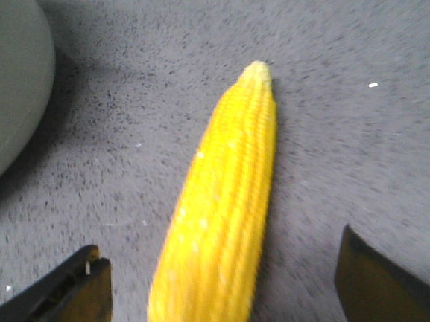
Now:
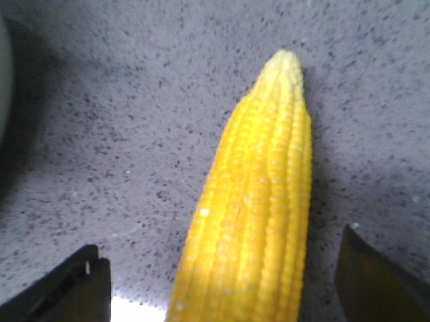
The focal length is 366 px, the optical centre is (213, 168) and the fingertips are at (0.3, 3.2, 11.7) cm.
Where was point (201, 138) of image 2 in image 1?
[196, 123]
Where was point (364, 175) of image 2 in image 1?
[314, 149]
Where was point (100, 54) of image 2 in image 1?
[121, 63]
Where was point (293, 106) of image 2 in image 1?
[264, 92]
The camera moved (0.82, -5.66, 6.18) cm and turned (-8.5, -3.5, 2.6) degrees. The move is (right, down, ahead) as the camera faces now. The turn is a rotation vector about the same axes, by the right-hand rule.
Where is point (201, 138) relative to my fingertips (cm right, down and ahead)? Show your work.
Match in image 1: (196, 123)
Lens distortion: small
With the camera's turn undone = (196, 123) rotated by (8.5, 3.5, -2.6) degrees = (215, 67)
Shift in y = 67 - 138 = -71 px
Pixels from centre = 67 - 168 = -101 px
Depth = (focal length * move down - pixels from centre * move ahead) / shift = (366 * (-5.66) - (-101) * 6.18) / (-71) = (-2071.56 - (-624.18)) / (-71) = -1447.38 / (-71) = 20.4 cm
Right of the camera = (x - centre x) * depth / focal length = (201 - 213) * 20.4 / 366 = -0.7 cm
Down from the camera = (y - centre y) * depth / focal length = (138 - 168) * 20.4 / 366 = -1.7 cm
Offset = (right, down, depth) - fingertips = (-0.7, -1.7, 20.4) - (0.3, 3.2, 11.7) = (-1.0, -4.9, 8.7) cm
Between the fingers? no
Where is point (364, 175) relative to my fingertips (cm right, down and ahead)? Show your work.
Match in image 1: (314, 149)
Lens distortion: small
With the camera's turn undone = (314, 149) rotated by (8.5, 3.5, -2.6) degrees = (339, 88)
Shift in y = 88 - 175 = -87 px
Pixels from centre = 88 - 168 = -80 px
Depth = (focal length * move down - pixels from centre * move ahead) / shift = (366 * (-5.66) - (-80) * 6.18) / (-87) = (-2071.56 - (-494.4)) / (-87) = -1577.16 / (-87) = 18.1 cm
Right of the camera = (x - centre x) * depth / focal length = (364 - 213) * 18.1 / 366 = 7.5 cm
Down from the camera = (y - centre y) * depth / focal length = (175 - 168) * 18.1 / 366 = 0.3 cm
Offset = (right, down, depth) - fingertips = (7.5, 0.3, 18.1) - (0.3, 3.2, 11.7) = (7.2, -2.9, 6.4) cm
Between the fingers? no
